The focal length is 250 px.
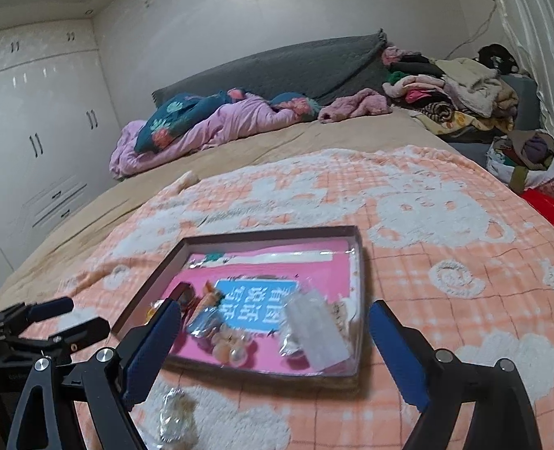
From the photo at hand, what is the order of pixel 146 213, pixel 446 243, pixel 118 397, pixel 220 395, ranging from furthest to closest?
pixel 146 213
pixel 446 243
pixel 220 395
pixel 118 397

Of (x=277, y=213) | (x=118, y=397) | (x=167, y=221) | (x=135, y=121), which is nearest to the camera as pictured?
(x=118, y=397)

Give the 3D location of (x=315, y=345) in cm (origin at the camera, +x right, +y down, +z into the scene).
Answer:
(3.4, 10.7, 20.5)

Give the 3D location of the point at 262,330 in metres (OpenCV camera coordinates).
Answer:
(-0.017, 0.121, 0.274)

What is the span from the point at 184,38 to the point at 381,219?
2593 millimetres

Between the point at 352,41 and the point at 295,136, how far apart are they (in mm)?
1277

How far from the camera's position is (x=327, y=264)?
0.350 metres

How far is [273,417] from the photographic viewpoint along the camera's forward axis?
185 millimetres

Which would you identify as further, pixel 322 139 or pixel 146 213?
pixel 322 139

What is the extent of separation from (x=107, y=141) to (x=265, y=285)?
293.5 cm

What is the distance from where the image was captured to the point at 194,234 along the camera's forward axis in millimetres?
513

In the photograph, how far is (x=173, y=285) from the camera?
0.382 metres

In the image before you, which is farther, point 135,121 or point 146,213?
point 135,121

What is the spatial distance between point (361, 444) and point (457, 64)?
2058mm

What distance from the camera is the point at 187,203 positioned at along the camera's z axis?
0.700 m

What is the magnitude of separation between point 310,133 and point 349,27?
138.0cm

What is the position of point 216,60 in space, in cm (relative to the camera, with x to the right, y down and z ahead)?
(-56.2, -155.0, 197.2)

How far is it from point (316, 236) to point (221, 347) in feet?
0.702

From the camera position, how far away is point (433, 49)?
1.386 metres

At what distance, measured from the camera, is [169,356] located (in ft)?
0.749

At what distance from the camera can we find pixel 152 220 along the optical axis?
2.225 feet

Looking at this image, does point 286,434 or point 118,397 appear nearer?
point 118,397

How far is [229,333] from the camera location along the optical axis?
24.6 centimetres
